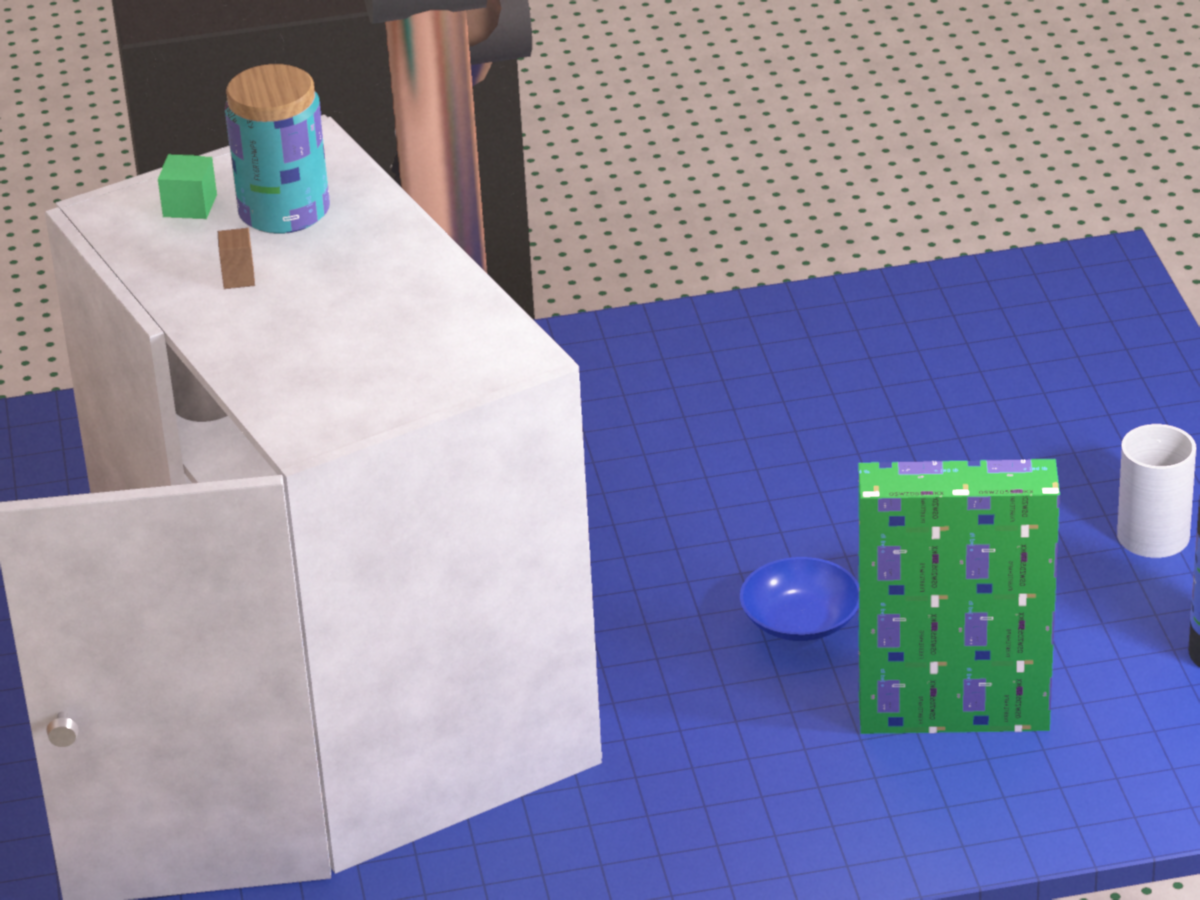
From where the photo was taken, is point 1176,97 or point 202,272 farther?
point 1176,97

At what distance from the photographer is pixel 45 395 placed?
3.935 meters

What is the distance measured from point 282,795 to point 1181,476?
966 millimetres

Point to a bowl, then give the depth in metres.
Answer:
(800,598), 3.594 metres

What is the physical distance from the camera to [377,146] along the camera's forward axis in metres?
4.891

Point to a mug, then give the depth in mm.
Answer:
(1156,490), 3576 mm

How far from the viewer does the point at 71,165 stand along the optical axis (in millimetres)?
5795

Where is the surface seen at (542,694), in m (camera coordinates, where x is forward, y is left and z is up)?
(3.330, 0.053, -0.226)

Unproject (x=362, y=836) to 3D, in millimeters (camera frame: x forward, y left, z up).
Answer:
(3307, 218, -355)

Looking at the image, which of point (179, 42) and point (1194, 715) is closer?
point (1194, 715)

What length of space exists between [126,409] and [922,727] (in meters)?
0.809

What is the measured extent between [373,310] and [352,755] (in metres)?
0.401

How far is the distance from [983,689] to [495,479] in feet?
1.800

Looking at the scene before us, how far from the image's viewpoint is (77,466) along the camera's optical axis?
3829 millimetres

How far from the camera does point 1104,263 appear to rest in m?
4.047

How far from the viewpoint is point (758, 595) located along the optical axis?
3.585m

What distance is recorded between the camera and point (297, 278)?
3.275 m

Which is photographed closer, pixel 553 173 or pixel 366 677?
pixel 366 677

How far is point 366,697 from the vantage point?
3.218 metres
